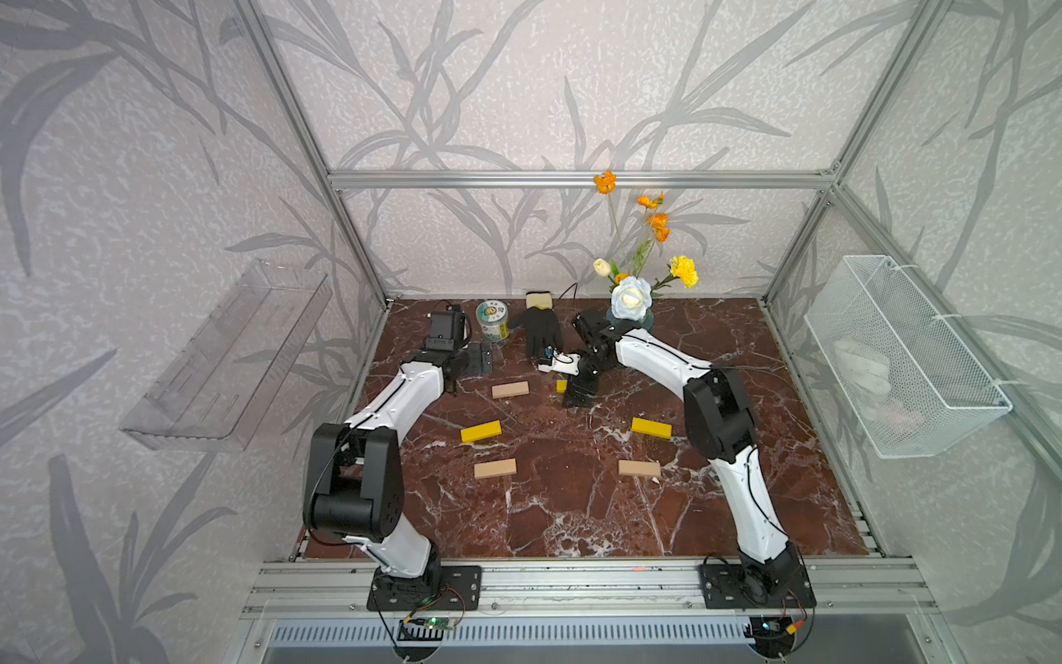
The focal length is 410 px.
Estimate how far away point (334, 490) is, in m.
0.471
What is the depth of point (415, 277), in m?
1.214
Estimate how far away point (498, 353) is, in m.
1.118
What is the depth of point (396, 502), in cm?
49.0
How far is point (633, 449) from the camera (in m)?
0.929
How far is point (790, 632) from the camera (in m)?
0.712
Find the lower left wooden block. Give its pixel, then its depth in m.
(504, 466), 0.895 m
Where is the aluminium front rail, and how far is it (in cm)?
(277, 589), 76.7 cm
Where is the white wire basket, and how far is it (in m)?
(889, 360), 0.785 m
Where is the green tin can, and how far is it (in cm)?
(492, 315), 108.4 cm
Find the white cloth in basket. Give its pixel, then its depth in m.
(867, 373), 0.774 m
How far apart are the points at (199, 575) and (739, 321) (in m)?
1.293
